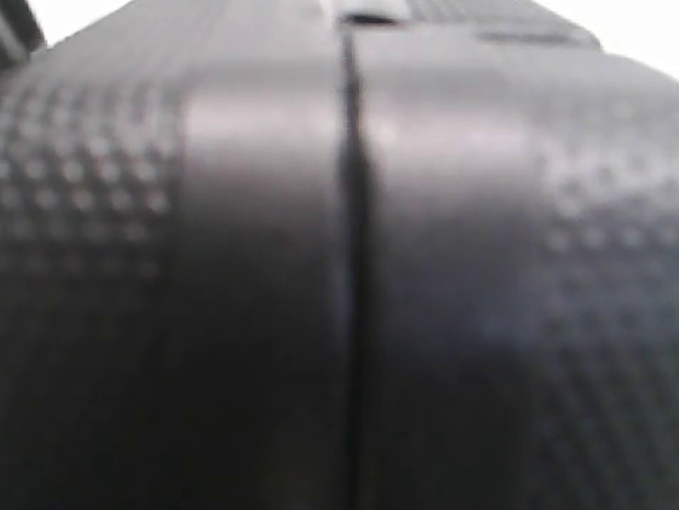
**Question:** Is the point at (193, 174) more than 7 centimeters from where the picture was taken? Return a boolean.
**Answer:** False

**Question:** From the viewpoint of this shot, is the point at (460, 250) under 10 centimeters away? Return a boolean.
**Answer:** True

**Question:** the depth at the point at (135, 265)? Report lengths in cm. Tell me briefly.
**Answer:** Its depth is about 4.9 centimeters.

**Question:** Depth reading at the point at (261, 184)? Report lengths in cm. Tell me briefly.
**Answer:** About 4.9 centimeters from the camera.

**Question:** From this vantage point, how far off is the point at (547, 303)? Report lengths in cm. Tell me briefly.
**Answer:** 5.0 centimeters.

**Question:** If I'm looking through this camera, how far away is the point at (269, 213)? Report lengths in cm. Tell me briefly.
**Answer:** Maybe 4.9 centimeters.

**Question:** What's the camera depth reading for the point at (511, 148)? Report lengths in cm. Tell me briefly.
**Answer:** I'd estimate 4.9 centimeters.

